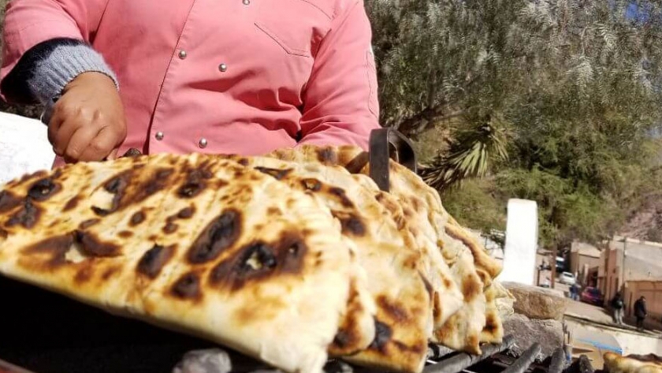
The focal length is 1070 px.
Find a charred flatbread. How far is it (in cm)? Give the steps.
Pixel: (434, 228)
Edge pixels: (349, 146), (499, 338)
Apparent size = sqrt((499 - 349)^2 + (338 - 146)^2) = 244 px
True size: about 19.0 cm
Depth = focal length * true size / apparent size = 1070 * 19.0 / 244 = 83.3 cm
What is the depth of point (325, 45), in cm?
108.0
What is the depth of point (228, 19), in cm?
101.4
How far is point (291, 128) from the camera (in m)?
1.077
